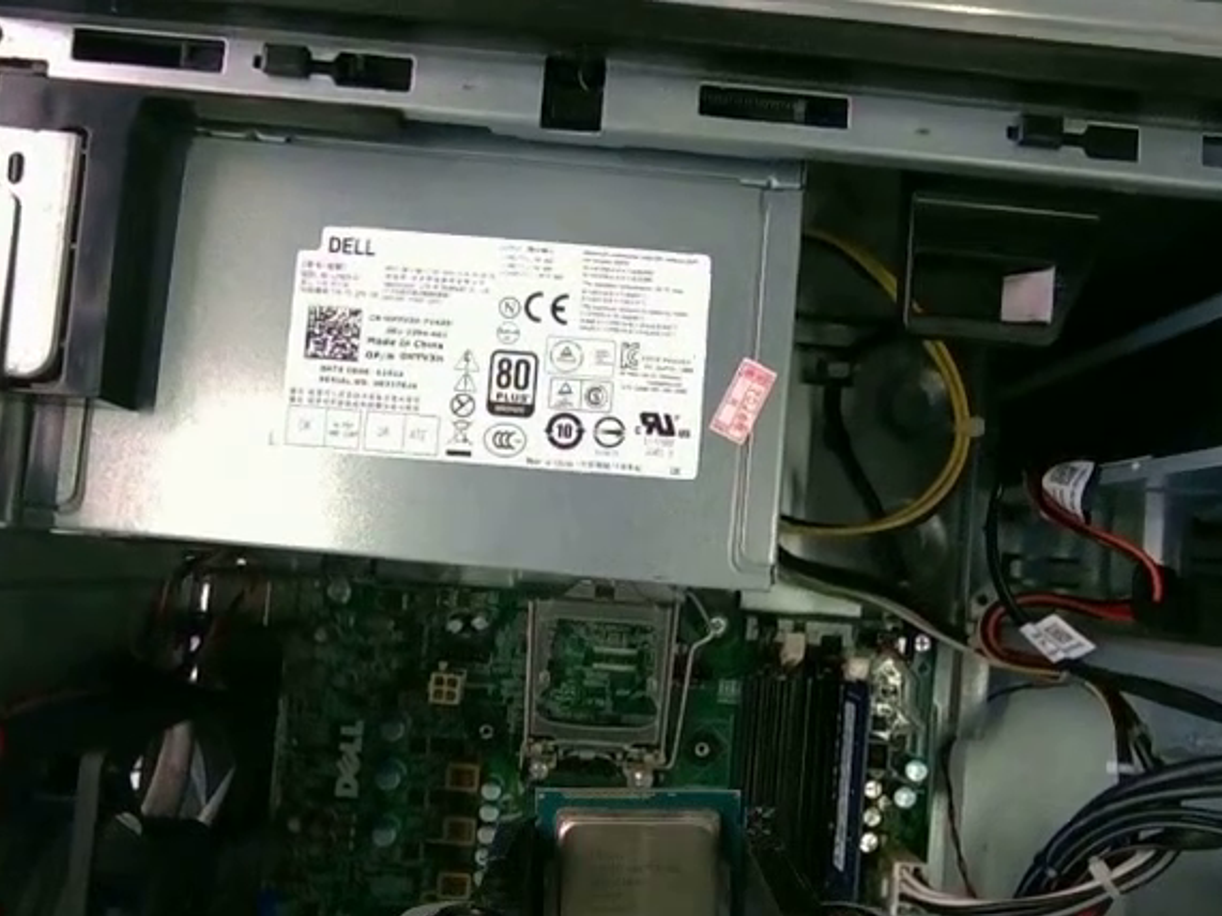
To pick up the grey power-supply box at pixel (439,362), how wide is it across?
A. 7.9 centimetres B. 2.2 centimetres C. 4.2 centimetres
A
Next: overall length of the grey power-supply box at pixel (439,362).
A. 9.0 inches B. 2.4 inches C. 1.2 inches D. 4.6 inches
D
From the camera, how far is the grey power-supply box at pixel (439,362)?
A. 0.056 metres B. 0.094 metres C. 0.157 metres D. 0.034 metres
C
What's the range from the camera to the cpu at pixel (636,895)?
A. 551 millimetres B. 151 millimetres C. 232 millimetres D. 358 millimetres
B
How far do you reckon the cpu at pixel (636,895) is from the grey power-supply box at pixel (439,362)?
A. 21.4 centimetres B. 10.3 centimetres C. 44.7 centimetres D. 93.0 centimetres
B
